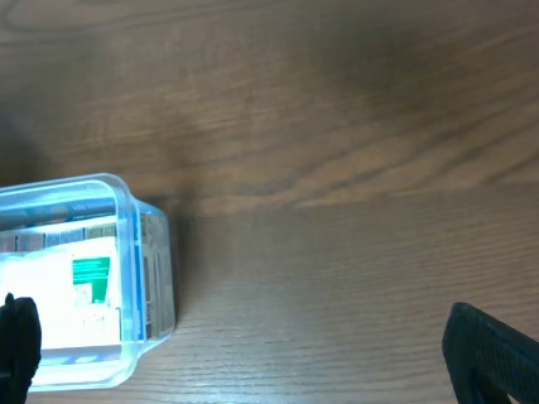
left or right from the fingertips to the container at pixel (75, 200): left
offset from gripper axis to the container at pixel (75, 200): left by 4.9 in and down by 2.6 in
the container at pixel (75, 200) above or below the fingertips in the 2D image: above
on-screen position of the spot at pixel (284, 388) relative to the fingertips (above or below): below
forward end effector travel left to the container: 7.8 in
